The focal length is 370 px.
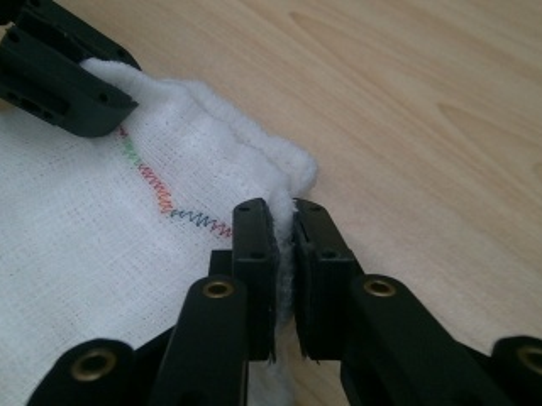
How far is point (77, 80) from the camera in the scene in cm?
10.8

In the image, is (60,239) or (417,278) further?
(417,278)

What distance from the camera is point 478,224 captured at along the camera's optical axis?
0.420ft

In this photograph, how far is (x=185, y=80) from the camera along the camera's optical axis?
5.80 inches

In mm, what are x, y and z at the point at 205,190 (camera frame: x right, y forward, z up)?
(-17, 97, 3)

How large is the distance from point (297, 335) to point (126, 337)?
0.041 metres

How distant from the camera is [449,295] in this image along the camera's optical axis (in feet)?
0.387

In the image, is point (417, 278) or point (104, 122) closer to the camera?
point (104, 122)

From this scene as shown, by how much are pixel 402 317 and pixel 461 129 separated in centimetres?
10.6

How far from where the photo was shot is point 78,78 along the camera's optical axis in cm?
10.8

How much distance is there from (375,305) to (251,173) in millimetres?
49

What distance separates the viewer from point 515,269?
0.122 metres

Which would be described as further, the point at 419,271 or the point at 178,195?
the point at 419,271

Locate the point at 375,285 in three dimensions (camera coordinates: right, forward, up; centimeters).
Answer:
(2.0, 7.1, -1.6)

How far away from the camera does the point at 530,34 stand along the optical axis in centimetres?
16.4

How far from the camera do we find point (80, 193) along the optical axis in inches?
3.83

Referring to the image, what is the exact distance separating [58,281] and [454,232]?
0.396ft
